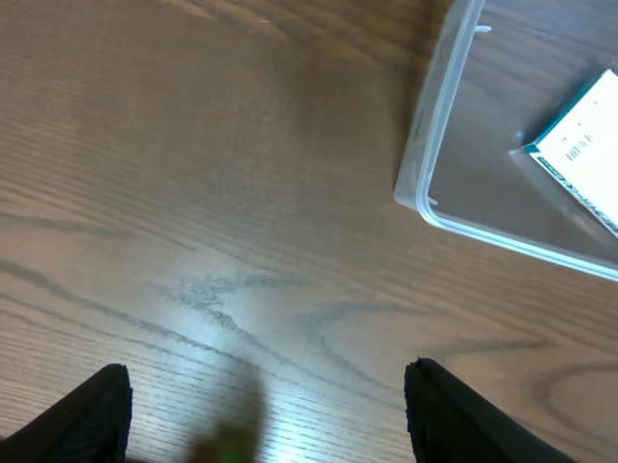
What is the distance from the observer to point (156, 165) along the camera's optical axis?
32.7 centimetres

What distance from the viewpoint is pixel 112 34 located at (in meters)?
0.315

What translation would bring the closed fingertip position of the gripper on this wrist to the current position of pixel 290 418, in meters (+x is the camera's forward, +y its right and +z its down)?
(0.260, -0.010, 0.126)

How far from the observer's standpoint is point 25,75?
1.023 ft

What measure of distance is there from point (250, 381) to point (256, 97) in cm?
23.3

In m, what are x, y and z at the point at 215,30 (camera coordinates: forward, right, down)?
(0.321, -0.073, -0.157)

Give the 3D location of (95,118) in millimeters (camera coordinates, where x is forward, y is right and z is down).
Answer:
(319, -168, -89)

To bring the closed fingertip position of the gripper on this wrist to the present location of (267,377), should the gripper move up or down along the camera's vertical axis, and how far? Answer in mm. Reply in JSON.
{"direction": "down", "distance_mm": 89}

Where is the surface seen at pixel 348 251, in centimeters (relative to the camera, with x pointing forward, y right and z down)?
(34.5, 3.1, 1.6)

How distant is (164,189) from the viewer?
1.079 ft

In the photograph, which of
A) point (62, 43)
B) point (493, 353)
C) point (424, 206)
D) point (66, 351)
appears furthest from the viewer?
point (493, 353)

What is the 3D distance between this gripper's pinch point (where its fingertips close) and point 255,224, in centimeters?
24.8

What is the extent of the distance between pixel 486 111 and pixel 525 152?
4.7 cm

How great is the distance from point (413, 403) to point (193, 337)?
280mm

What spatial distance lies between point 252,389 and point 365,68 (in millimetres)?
278

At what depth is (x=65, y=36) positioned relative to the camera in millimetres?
312

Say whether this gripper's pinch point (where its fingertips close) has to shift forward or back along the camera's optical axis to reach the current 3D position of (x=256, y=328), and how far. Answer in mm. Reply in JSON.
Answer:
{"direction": "forward", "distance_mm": 250}

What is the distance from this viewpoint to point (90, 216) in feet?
1.069

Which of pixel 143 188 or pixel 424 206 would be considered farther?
pixel 143 188

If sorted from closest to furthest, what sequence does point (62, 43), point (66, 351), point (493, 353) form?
point (62, 43) → point (66, 351) → point (493, 353)

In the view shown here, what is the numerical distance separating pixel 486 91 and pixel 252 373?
0.980ft

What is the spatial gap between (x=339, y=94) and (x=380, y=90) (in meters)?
0.033

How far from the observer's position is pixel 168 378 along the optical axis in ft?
1.125

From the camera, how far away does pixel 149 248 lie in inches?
13.07

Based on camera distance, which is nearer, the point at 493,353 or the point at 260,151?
the point at 260,151

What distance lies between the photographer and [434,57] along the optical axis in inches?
13.23

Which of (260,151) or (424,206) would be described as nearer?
(424,206)
